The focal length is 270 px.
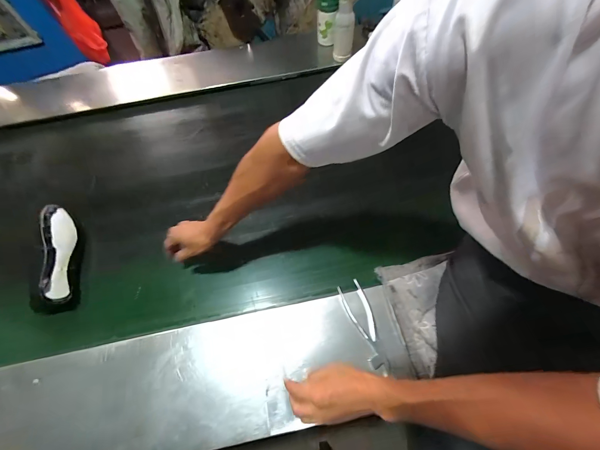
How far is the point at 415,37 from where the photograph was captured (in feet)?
0.67

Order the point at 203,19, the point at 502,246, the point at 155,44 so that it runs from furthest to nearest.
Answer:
the point at 155,44
the point at 203,19
the point at 502,246

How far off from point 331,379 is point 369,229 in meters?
0.35

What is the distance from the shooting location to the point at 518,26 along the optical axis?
6.71 inches

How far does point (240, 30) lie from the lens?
3.831 feet

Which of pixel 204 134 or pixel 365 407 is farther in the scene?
pixel 204 134

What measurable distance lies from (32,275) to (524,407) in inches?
72.55

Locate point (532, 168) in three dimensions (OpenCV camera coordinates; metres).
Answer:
(0.200, -0.049, 0.229)

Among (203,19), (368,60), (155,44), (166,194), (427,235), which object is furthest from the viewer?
(155,44)

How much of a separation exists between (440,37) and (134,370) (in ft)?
2.25

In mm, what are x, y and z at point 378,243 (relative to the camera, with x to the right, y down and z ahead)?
(190, 46, 648)

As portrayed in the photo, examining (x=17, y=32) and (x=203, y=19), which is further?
(x=17, y=32)

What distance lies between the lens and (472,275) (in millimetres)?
436

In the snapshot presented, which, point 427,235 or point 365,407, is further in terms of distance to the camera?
point 427,235

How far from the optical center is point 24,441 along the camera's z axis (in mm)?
504

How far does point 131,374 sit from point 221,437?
213mm

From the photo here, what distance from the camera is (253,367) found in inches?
21.18

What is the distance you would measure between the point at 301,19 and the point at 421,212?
909mm

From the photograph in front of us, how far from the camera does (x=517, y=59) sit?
18.2 centimetres

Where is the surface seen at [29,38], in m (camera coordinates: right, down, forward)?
(-1.552, -1.073, 1.527)

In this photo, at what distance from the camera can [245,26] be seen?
1149mm

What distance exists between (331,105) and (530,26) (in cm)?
17.3

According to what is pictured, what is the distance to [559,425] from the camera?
267mm
